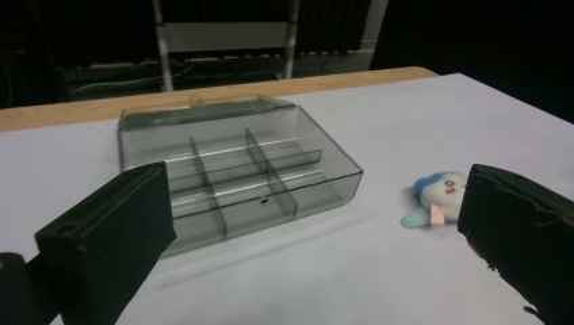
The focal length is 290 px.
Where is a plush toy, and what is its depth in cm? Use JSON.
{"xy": [439, 188], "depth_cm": 26.7}
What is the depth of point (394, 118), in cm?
43.2
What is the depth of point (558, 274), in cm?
6.0
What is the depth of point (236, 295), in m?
0.198
